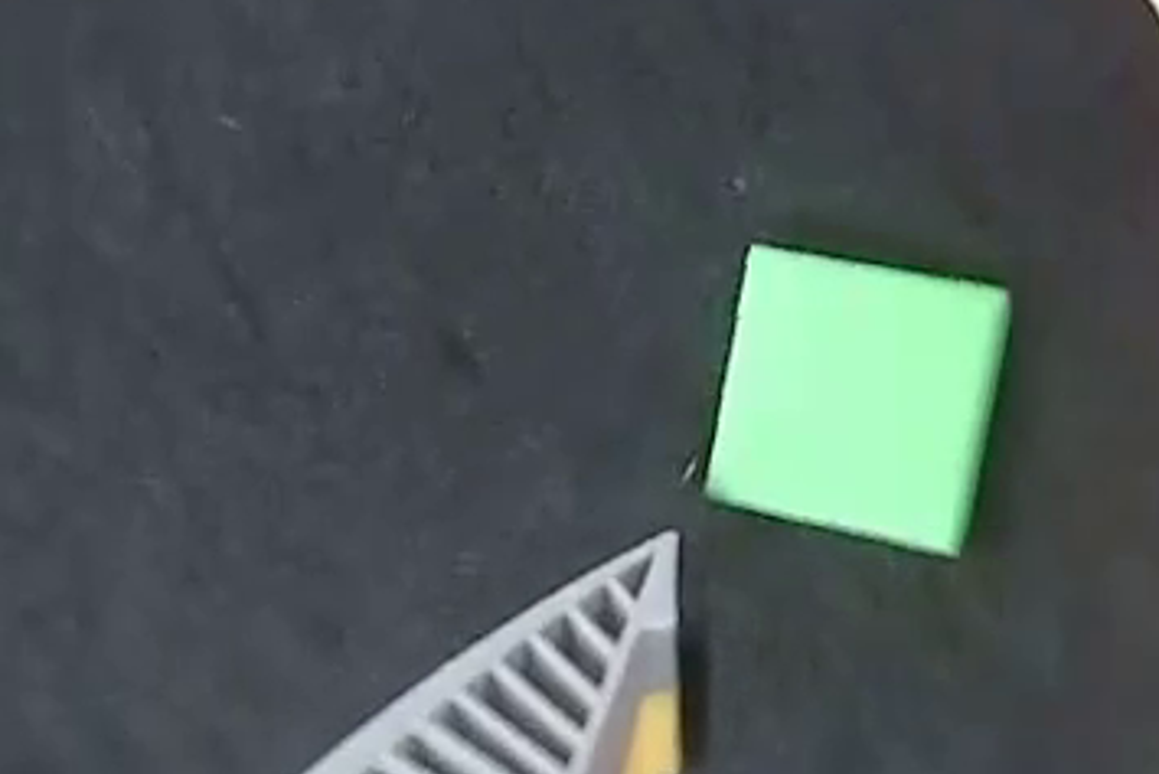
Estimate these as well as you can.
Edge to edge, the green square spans 3.6 cm.
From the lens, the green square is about 19.4 cm away.
